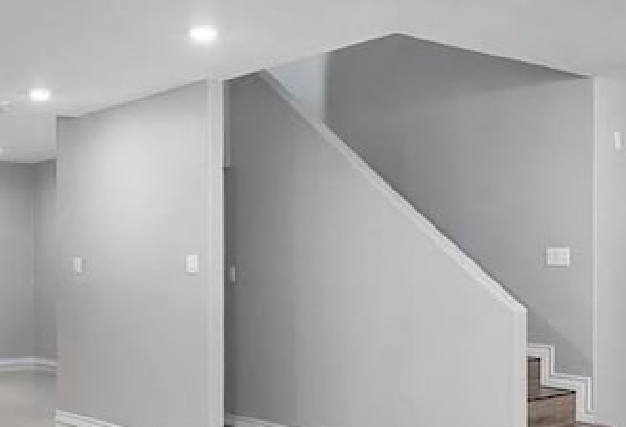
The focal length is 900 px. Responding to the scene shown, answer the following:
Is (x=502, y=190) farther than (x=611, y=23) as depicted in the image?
Yes

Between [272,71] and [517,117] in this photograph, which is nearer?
[517,117]

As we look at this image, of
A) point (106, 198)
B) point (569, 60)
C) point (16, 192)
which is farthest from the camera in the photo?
point (16, 192)

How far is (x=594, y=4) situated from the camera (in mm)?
4308

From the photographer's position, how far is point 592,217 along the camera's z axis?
5.81 metres

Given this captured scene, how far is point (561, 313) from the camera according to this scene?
234 inches

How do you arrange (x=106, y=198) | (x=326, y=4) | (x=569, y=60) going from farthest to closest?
1. (x=106, y=198)
2. (x=569, y=60)
3. (x=326, y=4)

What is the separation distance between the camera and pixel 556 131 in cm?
603

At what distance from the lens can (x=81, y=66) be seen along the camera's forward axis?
17.3 feet

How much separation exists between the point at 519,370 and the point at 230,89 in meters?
3.21

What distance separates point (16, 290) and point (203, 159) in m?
5.76

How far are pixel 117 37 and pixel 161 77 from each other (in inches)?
39.7

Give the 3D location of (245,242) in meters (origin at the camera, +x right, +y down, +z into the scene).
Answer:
(-0.51, 0.22, 6.74)

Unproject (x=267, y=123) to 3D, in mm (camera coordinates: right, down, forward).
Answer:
(-341, -657, 6587)

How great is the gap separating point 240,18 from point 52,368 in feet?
23.4

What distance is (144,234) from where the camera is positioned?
625 centimetres

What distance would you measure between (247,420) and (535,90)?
10.3 ft

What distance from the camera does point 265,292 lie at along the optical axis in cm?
655

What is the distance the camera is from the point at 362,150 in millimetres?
7340

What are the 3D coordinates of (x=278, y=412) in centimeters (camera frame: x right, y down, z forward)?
(-25, 144, 644)

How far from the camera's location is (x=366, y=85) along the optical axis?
735 cm

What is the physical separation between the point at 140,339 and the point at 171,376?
1.42 ft

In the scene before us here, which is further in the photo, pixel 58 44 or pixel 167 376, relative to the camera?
pixel 167 376
